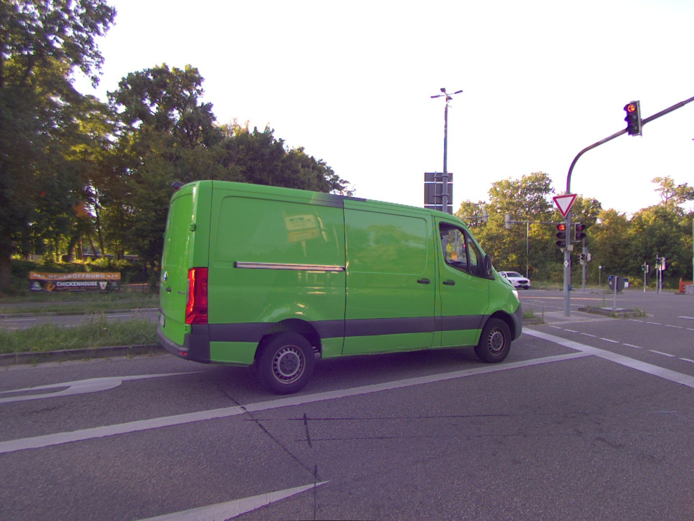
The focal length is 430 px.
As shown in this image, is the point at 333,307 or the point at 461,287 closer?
the point at 333,307

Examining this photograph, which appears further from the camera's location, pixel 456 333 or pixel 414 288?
pixel 456 333

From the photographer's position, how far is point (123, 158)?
4679 cm

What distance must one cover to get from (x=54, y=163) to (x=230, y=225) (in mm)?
20379

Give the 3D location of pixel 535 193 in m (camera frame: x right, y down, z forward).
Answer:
(34.47, -11.77, 79.54)

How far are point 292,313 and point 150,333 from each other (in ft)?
12.1

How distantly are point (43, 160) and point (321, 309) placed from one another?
70.1 feet

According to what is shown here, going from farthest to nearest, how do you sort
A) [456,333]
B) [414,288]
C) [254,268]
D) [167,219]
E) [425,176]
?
[425,176]
[456,333]
[414,288]
[167,219]
[254,268]

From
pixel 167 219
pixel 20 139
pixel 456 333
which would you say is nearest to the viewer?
pixel 167 219

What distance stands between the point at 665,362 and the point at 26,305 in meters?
18.1

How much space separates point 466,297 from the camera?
654cm

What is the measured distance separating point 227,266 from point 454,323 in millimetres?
3516

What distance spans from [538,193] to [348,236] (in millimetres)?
80720

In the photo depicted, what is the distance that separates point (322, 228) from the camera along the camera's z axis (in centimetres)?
524

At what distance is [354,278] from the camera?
5.40m

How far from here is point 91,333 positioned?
6.96m

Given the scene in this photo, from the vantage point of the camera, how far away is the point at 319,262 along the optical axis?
517 cm

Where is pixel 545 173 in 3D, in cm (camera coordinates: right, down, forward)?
(3515, -1475, 7712)

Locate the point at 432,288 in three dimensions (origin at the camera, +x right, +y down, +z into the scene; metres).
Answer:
(1.21, 0.39, 6.14)

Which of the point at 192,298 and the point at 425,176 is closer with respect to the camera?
the point at 192,298

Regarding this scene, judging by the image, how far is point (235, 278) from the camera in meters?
4.57

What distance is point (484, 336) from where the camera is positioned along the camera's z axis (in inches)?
262

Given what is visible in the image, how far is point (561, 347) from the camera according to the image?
7.97 m
